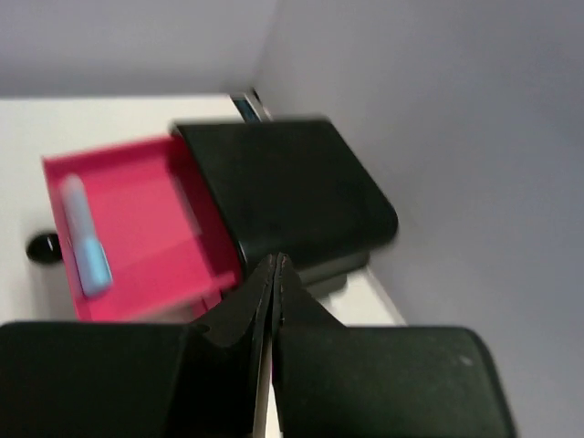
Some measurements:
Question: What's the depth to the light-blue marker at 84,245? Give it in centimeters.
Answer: 28.6 cm

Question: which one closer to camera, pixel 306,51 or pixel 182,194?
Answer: pixel 182,194

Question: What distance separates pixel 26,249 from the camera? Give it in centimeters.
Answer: 39.8 cm

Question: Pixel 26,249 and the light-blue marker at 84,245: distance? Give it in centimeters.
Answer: 17.4 cm

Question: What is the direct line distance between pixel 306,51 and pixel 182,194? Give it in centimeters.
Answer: 40.6 cm

